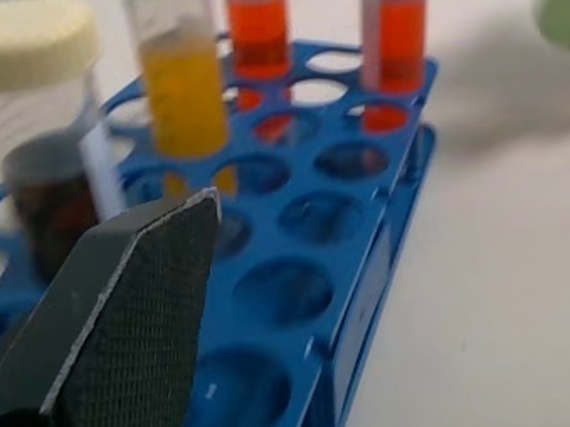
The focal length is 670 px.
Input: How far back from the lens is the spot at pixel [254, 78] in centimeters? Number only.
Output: 30.0
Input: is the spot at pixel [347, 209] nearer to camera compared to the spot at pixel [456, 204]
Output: Yes.
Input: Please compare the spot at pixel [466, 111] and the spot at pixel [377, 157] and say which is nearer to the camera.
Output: spot at pixel [377, 157]
